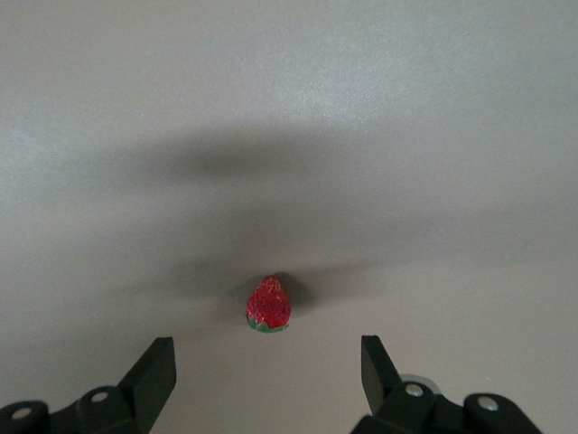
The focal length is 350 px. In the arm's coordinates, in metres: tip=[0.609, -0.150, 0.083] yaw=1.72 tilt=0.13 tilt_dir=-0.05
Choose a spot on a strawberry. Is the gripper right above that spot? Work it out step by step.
Strawberry: pixel (267, 303)
Going straight down, the gripper lands at: (278, 270)
Gap right in the picture ~ -0.006 m
Gap up in the picture ~ -0.016 m
Picture right, in the arm's axes = (cos(yaw), sin(yaw)) = (cos(1.72), sin(1.72)) = (-0.149, 0.989)
Picture up, in the arm's axes = (-sin(yaw), cos(yaw)) = (-0.989, -0.149)
Move = gap right * picture right + gap up * picture up = -0.006 * (-0.149, 0.989) + (-0.016) * (-0.989, -0.149) = (0.017, -0.004) m
Goal = tip + move = (0.609, -0.150) + (0.017, -0.004) = (0.626, -0.154) m
Distance to move = sqrt(0.017**2 + (-0.004)**2) = 0.017 m
Lined up (within 0.02 m)? 0.017 < 0.02, so yes
